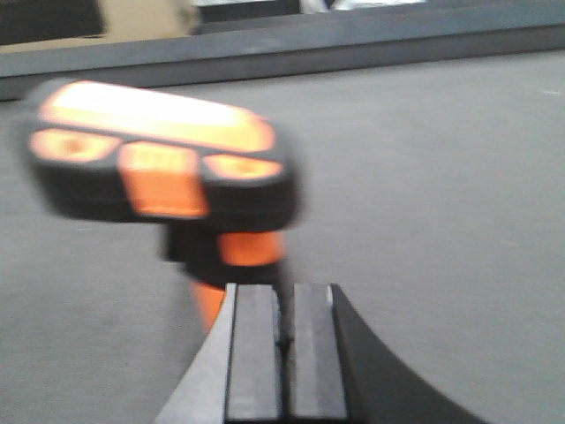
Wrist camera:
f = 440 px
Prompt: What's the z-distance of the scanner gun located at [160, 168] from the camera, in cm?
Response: 15.8

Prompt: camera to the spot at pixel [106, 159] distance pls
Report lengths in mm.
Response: 155

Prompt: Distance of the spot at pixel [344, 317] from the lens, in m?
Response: 0.097

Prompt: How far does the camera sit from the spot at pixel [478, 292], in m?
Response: 0.312

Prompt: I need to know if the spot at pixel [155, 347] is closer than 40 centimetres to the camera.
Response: yes

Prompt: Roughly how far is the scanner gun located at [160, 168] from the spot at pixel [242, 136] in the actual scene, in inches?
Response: 1.4

